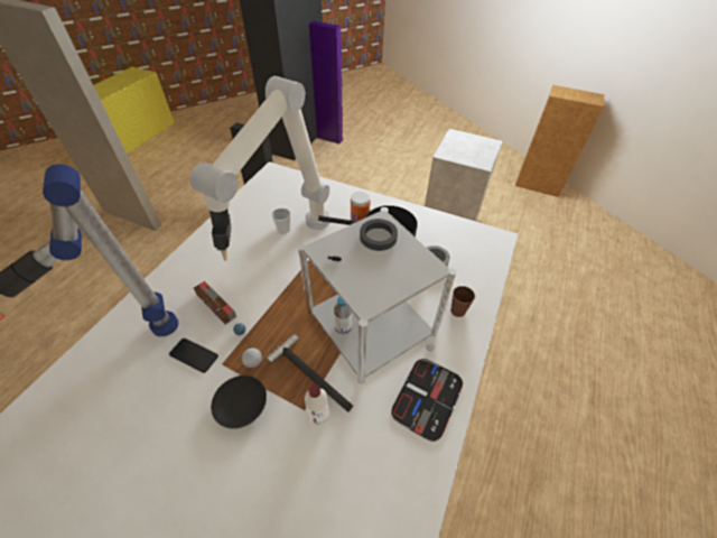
Operator: Is the bottle at (342, 317) less than 0.9 m out from the lens?
Robot: no
Operator: What's the camera depth reading for the phone at (194, 355) (m)? No need to be exact. Digits only.
Robot: 1.18
Operator: Range to the spot at (707, 343) (m)? No need to be exact. Digits only.
Robot: 2.09
Operator: Is the tray at (427, 399) less than 0.45 m away from where the picture was taken?
Robot: no
Operator: Is it the spot at (701, 358) or the spot at (464, 461) that's closer to the camera?
Robot: spot at (464, 461)
Operator: How far does the spot at (219, 390) lie from the point of view of this shot (m)? No need to be exact. Digits only.
Robot: 1.09
